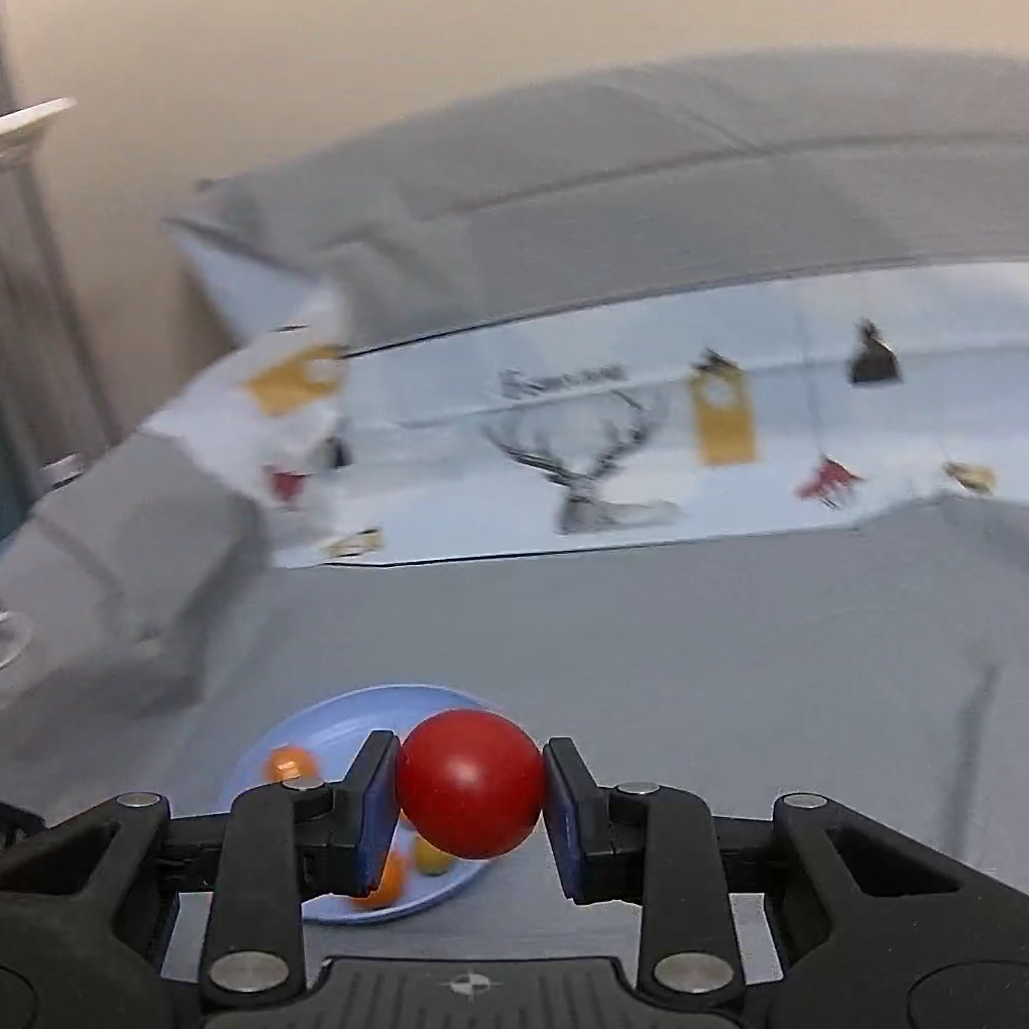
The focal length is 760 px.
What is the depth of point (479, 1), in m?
0.697
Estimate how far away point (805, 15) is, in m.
0.597
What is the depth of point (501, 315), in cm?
74.7
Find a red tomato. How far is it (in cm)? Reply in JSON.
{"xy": [471, 785], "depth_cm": 12.5}
